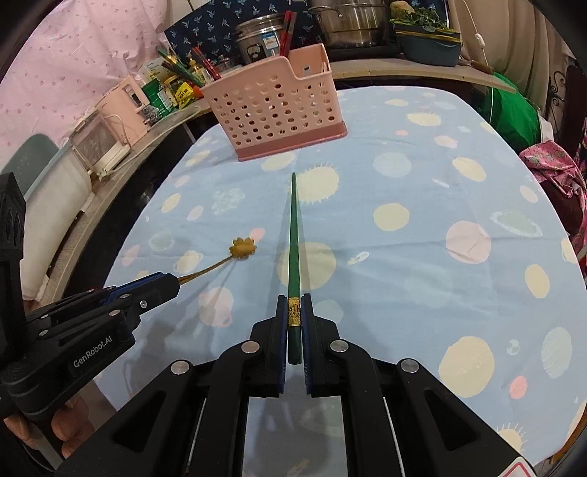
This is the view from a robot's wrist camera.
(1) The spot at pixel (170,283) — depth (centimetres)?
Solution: 14.7
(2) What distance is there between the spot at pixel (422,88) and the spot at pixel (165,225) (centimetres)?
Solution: 62.5
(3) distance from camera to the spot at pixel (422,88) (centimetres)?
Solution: 38.5
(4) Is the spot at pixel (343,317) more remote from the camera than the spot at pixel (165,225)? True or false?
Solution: false
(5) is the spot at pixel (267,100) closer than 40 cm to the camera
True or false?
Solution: true
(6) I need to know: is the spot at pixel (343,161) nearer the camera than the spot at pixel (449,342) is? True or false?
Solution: false
